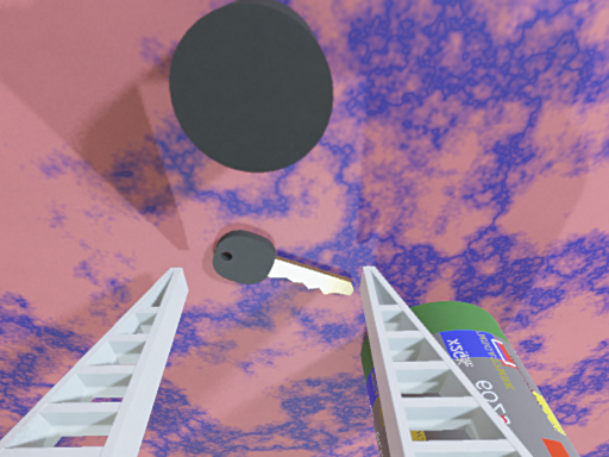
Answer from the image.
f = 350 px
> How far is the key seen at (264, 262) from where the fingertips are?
0.3 in
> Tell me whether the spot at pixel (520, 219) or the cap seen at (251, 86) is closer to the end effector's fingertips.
the cap seen at (251, 86)
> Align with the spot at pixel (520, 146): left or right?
right
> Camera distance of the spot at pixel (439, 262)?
5.3 in
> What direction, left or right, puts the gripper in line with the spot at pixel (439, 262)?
right
